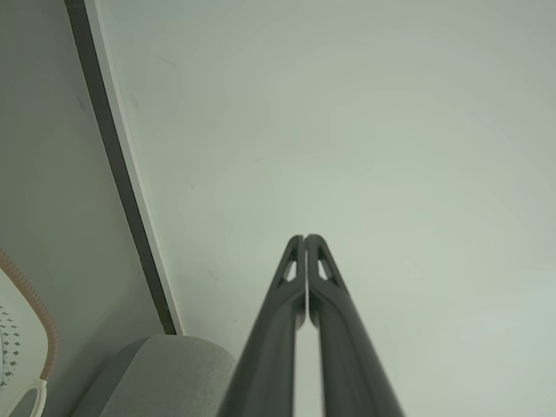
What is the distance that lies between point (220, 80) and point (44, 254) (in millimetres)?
495

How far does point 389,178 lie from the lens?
2.216 ft

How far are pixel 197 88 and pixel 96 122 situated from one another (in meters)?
0.262

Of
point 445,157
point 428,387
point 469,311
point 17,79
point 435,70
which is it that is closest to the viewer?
point 17,79

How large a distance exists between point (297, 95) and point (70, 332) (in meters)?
0.710

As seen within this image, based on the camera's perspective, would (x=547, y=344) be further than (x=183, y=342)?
Yes

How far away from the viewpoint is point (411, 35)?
0.547 m

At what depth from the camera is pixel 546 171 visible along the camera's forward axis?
24.17 inches

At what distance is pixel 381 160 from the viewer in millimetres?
659

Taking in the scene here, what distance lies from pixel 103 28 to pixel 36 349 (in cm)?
60.7

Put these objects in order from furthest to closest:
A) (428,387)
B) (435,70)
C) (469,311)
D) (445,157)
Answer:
(428,387) → (469,311) → (445,157) → (435,70)

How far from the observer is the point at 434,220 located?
70.7 centimetres

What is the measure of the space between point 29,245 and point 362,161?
69.3 centimetres

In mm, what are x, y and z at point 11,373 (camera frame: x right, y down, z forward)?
(-376, 232, 392)

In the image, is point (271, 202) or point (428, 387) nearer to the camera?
point (271, 202)

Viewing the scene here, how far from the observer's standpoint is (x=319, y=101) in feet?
2.034

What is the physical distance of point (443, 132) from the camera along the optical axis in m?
0.614

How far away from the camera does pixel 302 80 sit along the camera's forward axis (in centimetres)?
60.6

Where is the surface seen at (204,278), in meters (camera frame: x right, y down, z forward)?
(-0.223, 0.216, 0.876)

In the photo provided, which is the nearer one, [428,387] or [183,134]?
[183,134]

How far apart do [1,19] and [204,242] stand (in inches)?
23.11

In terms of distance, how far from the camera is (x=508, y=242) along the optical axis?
27.72 inches

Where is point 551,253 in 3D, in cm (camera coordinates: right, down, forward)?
(75.3, 12.4, 69.9)
